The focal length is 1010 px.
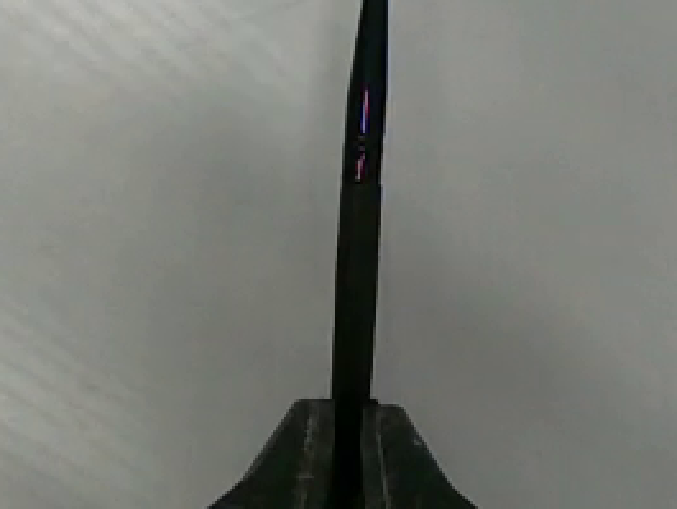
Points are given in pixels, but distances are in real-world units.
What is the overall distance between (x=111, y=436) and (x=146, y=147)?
5.1 cm

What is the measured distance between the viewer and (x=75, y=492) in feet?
0.581

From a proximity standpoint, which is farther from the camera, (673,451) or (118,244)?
(673,451)

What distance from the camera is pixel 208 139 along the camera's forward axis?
0.175m

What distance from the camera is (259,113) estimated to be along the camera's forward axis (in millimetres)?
176

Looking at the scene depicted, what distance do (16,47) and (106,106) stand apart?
0.017m

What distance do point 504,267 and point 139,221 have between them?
0.067 metres

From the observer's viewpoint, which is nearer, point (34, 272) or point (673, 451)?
point (34, 272)

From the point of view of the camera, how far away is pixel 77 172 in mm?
171

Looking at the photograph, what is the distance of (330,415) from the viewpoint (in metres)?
0.139

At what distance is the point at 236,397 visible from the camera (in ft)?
0.592

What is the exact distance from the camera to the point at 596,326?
0.629ft

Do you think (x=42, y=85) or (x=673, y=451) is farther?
(x=673, y=451)

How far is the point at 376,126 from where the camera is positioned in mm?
179

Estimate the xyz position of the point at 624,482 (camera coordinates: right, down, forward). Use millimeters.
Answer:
(56, 45, 196)

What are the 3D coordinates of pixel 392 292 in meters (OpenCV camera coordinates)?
(0.010, 0.007, 0.184)
